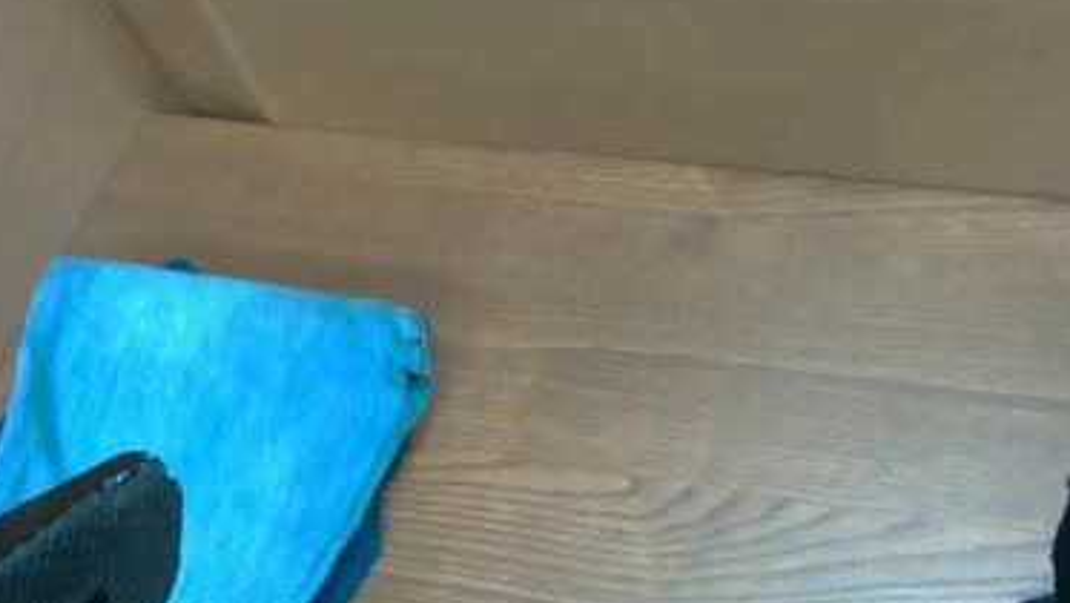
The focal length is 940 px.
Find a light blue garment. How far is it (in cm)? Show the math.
Position in the image: (242, 377)
Endpoints: (15, 392), (353, 528)
Size in the image = sqrt((353 - 15)^2 + (528 - 392)^2) = 364 px
Physical size ≈ 21.6 cm
Depth = focal length * physical size / size in the image = 940 * 21.6 / 364 = 55.8 cm
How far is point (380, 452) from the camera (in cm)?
53.9
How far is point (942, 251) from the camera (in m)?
0.692
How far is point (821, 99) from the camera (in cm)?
66.3
